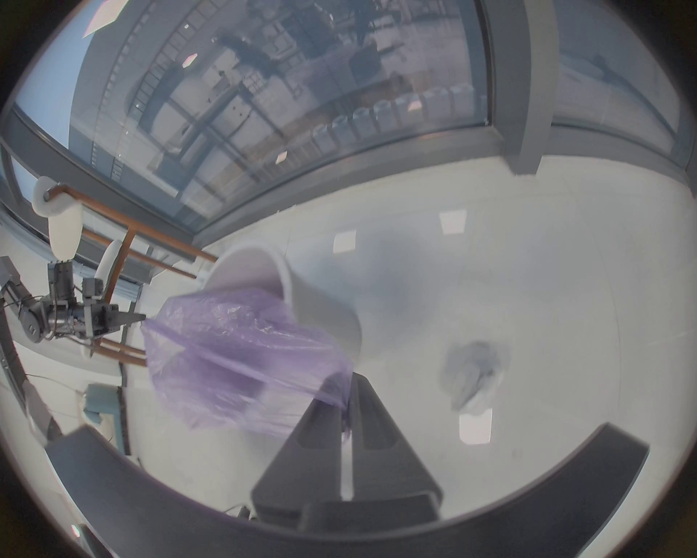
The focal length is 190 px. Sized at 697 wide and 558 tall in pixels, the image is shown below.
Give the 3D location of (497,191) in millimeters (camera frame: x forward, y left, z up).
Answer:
(320, -329, 195)

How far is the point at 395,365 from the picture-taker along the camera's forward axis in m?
0.329

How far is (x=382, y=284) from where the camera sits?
0.388 meters

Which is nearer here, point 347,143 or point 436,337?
point 436,337

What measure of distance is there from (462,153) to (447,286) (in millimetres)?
341

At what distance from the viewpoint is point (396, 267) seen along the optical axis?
1.263 feet

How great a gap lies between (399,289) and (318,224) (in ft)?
0.951

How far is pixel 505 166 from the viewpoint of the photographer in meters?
0.325

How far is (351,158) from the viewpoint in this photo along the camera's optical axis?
0.458 m

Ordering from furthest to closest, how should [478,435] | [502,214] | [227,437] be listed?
[227,437]
[502,214]
[478,435]

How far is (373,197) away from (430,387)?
438 millimetres

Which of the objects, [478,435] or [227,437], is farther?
[227,437]

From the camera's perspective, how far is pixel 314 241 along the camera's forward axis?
49.3 cm

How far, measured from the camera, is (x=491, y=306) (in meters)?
0.284

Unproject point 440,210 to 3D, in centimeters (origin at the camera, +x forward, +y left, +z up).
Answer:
(36.7, -20.1, 15.1)

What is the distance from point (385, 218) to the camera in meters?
0.420

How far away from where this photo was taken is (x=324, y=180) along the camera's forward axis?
0.506 metres

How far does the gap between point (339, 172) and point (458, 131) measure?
323 millimetres

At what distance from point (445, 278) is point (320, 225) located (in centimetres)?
34.6

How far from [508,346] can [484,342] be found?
0.044 metres

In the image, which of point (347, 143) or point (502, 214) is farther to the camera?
point (347, 143)

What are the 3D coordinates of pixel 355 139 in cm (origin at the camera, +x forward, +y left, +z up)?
(46.3, -2.3, 40.6)

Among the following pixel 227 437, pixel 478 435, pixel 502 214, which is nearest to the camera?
pixel 478 435
